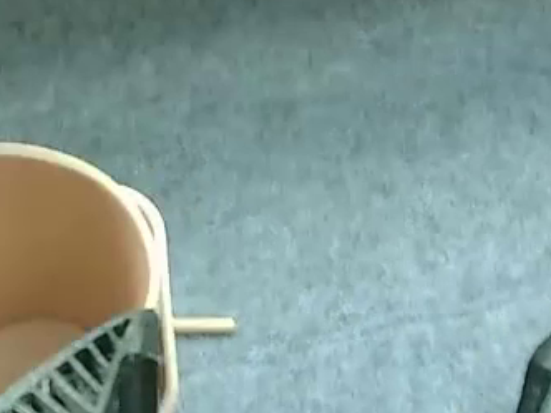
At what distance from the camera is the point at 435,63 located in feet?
1.448

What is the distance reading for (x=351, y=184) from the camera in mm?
395

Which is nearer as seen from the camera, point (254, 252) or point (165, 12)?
point (254, 252)

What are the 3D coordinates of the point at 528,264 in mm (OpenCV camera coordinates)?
(124, 28, 383)

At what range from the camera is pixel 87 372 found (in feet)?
0.366

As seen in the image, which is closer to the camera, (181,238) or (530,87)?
(181,238)

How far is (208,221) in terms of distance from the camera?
0.373 meters

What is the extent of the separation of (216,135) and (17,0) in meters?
0.150

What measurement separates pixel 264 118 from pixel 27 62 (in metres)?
0.137

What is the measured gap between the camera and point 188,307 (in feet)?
1.147

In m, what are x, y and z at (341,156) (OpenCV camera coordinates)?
(0.035, -0.027, 0.402)

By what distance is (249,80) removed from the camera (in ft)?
1.377

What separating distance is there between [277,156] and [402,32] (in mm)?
120

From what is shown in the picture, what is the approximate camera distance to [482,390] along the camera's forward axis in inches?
13.71

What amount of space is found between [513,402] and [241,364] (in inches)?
4.78

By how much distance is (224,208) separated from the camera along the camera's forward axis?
1.239 feet

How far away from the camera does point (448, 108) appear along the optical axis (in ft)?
1.398

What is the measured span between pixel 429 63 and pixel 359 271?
14.2cm

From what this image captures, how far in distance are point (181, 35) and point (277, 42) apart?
0.056m

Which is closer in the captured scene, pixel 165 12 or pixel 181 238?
pixel 181 238

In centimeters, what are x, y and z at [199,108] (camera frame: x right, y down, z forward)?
(-4.1, -5.4, 40.5)
